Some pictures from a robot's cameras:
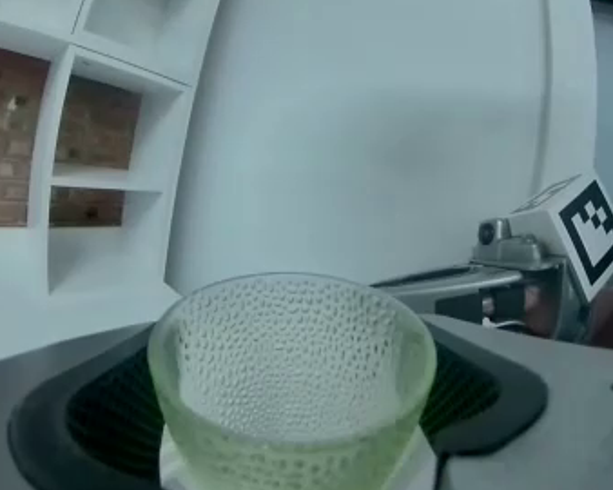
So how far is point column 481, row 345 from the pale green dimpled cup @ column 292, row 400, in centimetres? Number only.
8.8
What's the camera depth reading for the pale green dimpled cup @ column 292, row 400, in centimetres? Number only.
12.8
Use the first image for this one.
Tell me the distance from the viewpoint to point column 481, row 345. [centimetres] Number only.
7.9
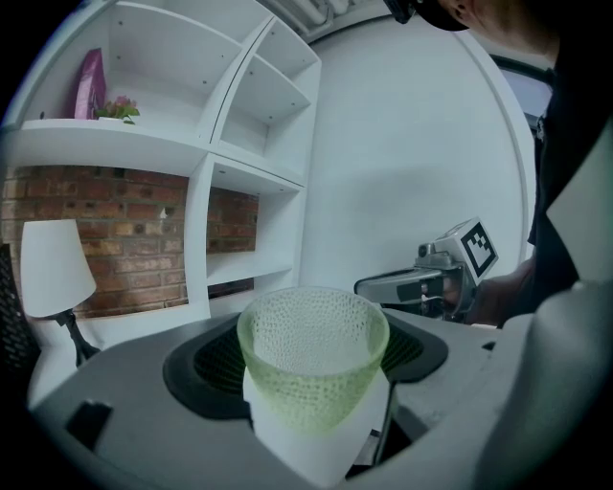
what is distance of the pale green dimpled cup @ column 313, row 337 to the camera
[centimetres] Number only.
10.5
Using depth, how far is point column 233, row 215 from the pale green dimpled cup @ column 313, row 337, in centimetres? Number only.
60.2
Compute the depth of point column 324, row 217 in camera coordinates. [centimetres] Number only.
61.0
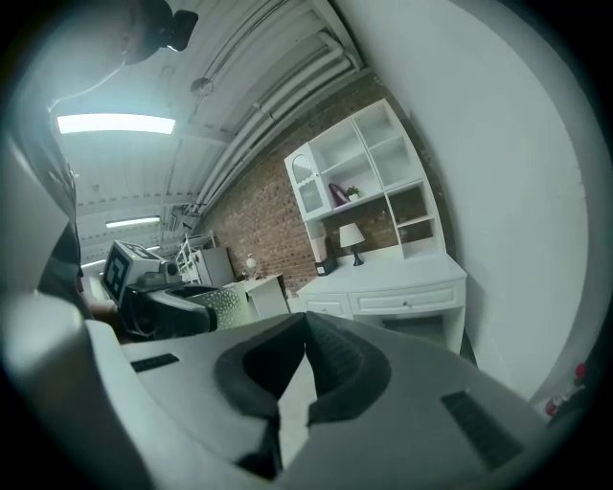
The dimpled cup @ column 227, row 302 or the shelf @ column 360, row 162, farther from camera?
shelf
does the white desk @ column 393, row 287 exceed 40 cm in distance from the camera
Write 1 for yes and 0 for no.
1
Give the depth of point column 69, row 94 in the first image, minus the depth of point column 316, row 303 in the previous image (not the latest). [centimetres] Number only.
40.6
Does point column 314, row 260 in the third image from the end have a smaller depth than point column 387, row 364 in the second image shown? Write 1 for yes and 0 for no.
0
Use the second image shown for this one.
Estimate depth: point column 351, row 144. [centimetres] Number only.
52.2
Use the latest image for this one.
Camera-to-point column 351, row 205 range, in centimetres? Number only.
111.0
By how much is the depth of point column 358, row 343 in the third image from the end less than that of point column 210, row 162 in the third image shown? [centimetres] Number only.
199.0
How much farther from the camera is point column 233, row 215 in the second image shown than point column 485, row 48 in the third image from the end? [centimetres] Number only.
17.3
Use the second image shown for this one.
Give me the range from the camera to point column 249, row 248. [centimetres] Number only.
66.0
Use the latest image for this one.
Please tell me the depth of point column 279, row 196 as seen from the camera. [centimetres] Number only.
179.9
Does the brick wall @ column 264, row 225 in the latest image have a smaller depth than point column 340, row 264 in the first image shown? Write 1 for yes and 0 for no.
0
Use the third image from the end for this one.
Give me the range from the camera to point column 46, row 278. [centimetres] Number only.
41.4
